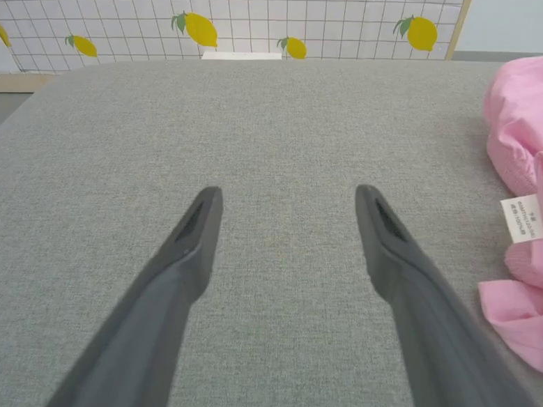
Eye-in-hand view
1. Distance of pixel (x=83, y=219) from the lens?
Estimated at 25.5 cm.
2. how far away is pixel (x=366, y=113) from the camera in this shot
Roughly 32.8 cm.
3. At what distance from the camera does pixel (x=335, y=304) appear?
Estimated at 21.0 cm.
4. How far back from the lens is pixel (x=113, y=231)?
Depth: 24.7 cm.
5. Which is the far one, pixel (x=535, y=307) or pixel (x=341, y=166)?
pixel (x=341, y=166)
